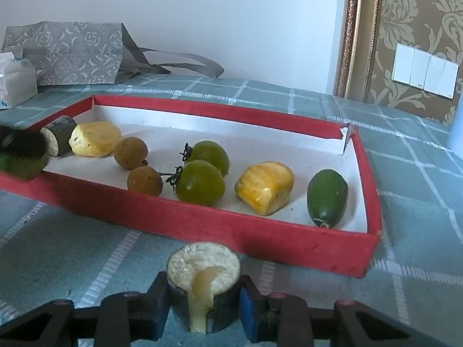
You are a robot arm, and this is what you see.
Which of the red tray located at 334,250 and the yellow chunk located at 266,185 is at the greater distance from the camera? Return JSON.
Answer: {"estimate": "yellow chunk"}
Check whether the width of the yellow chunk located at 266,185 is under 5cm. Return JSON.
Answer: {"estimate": true}
